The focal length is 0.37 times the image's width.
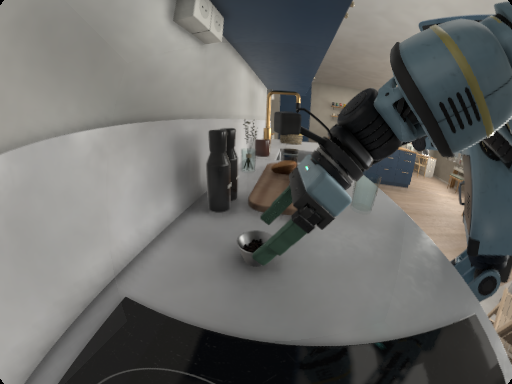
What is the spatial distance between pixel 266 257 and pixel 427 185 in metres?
6.270

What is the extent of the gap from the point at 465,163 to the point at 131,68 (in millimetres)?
925

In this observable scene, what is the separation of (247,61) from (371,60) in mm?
3329

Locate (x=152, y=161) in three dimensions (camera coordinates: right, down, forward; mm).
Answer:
(-181, -53, 298)

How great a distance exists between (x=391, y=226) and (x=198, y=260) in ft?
1.423

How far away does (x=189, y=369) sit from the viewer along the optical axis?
11.6 cm

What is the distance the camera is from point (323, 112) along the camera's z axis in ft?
18.385

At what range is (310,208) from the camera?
188 mm

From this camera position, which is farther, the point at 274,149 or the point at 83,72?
the point at 274,149

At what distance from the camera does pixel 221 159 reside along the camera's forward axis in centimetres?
39.4

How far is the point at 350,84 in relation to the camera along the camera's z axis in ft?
15.510

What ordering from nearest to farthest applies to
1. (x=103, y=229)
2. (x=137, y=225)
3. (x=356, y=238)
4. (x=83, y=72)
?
1. (x=83, y=72)
2. (x=103, y=229)
3. (x=137, y=225)
4. (x=356, y=238)

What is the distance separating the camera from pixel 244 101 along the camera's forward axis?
0.903m

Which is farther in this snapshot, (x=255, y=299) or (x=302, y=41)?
(x=302, y=41)

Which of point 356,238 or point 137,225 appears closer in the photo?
point 137,225

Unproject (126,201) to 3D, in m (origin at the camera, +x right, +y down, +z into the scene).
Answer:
(-0.197, 0.014, 0.244)

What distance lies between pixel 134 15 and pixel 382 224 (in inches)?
25.91

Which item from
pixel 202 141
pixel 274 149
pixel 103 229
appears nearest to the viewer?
pixel 103 229

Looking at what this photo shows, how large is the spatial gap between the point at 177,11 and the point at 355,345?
609 mm

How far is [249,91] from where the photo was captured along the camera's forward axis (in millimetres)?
978

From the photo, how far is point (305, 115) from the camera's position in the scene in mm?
3377

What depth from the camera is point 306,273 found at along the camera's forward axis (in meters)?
0.260

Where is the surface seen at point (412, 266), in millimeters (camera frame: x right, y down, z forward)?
(284, 135, 245)
